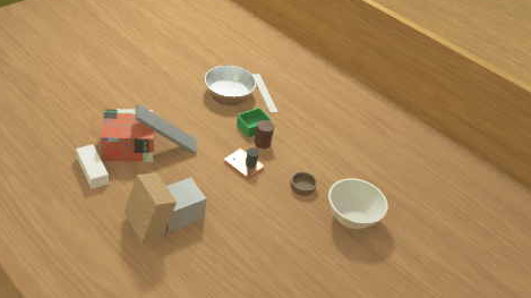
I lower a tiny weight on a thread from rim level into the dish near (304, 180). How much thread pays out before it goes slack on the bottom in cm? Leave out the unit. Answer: 1.5
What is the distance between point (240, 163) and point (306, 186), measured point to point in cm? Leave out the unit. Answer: 15.0
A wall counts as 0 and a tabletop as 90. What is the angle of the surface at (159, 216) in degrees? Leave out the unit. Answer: 1
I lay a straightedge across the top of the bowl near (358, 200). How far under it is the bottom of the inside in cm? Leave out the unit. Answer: 4.9
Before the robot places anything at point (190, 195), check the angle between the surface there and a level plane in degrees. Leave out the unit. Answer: 0
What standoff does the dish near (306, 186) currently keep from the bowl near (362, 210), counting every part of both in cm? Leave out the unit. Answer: 4.4
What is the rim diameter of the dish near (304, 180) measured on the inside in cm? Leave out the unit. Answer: 4.9
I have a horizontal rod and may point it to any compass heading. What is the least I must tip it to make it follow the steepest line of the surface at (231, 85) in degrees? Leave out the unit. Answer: 2
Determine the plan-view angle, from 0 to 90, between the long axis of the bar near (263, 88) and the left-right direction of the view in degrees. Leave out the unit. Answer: 72
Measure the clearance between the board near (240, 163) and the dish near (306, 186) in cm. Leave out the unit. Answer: 6.6
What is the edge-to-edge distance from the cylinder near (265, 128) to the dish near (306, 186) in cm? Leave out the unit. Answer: 10.6
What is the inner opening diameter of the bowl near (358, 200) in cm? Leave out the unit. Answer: 11.1
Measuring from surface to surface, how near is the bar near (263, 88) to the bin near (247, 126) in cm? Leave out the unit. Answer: 3.3
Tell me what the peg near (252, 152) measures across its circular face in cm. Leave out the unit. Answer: 2.6
